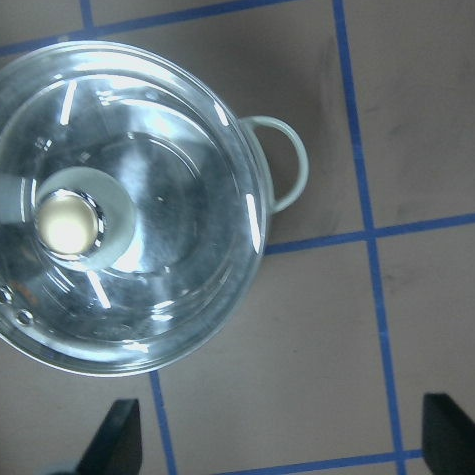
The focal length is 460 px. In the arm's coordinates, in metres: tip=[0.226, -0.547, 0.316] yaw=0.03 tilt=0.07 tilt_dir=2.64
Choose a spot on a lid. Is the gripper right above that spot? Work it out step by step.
Lid: at (104, 217)
Spot straight below the gripper: (274, 273)
Gap right in the picture ≈ -0.105 m
Gap up in the picture ≈ 0.063 m
Picture right, in the arm's axes = (cos(yaw), sin(yaw)) = (cos(0.03), sin(0.03)) = (1.000, 0.030)
Picture up, in the arm's axes = (-sin(yaw), cos(yaw)) = (-0.030, 1.000)
Move = gap right * picture right + gap up * picture up = -0.105 * (1.000, 0.030) + 0.063 * (-0.030, 1.000) = (-0.107, 0.060) m
Goal = tip + move = (0.226, -0.547) + (-0.107, 0.060) = (0.119, -0.487) m
Distance to move = sqrt((-0.107)^2 + 0.060^2) = 0.123 m
Lined up (within 0.02 m)? 0.123 >= 0.02, so no
